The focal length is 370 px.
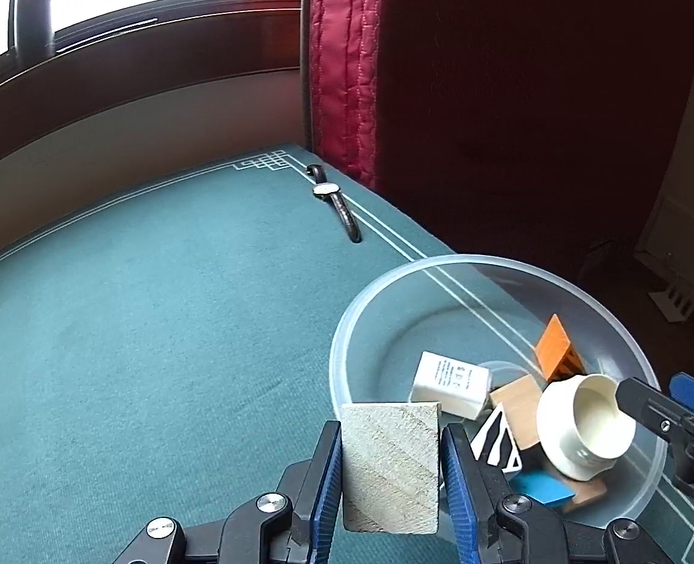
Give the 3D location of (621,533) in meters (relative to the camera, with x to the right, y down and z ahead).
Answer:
(0.057, 0.052, 0.049)

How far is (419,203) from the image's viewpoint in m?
0.484

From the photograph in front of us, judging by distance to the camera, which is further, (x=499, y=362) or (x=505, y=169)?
(x=505, y=169)

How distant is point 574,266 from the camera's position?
0.949 metres

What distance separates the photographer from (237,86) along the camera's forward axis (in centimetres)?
52.2

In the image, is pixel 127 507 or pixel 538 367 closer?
pixel 127 507

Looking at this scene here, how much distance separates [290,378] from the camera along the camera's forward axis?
23.4cm

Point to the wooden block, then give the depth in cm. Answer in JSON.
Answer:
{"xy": [391, 473], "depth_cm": 9.8}

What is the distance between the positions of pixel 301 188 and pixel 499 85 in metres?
0.304

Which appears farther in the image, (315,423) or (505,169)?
(505,169)

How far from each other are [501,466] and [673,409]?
0.296 ft

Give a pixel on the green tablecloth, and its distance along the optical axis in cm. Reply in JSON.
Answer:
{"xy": [118, 349], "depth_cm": 24.7}

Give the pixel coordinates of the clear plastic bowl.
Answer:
(518, 271)

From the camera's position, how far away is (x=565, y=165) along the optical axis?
0.635m

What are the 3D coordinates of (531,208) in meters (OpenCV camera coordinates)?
(0.345, -0.151, 0.641)

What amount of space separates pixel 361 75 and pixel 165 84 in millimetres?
304

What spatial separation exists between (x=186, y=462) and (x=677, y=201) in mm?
2111

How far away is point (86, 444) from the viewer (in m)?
0.183

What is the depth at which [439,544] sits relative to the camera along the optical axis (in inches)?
5.89

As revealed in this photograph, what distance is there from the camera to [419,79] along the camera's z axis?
1.257 feet
